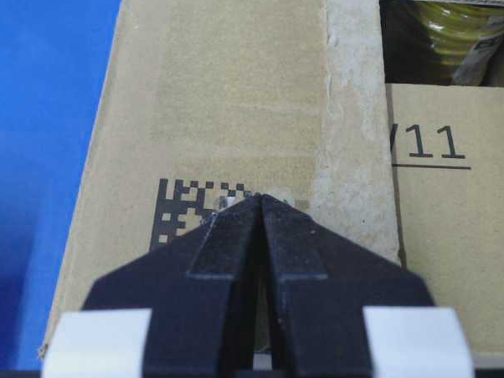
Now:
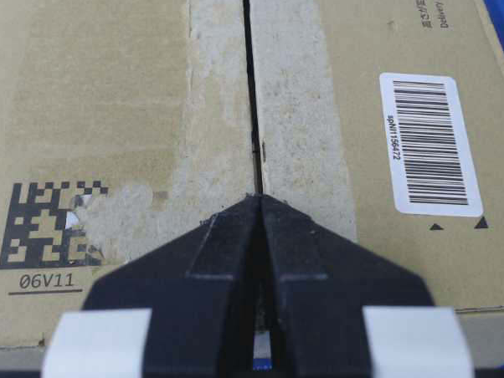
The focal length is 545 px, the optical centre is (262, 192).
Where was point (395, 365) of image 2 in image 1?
on the gripper
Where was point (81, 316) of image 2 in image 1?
on the gripper
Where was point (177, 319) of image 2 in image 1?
on the gripper
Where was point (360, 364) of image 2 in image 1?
on the gripper
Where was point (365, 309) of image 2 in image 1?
on the gripper
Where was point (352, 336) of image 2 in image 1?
on the gripper
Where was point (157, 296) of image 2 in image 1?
on the gripper
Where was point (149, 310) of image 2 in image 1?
on the gripper
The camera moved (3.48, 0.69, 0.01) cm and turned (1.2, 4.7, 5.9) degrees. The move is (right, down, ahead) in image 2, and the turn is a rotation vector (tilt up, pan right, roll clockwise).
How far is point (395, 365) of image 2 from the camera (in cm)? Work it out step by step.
In image 1: it moves with the camera, so can't triangulate
Estimated depth ≈ 7.7 cm
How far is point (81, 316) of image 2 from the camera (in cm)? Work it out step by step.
In image 1: it moves with the camera, so can't triangulate
Estimated depth ≈ 8.3 cm
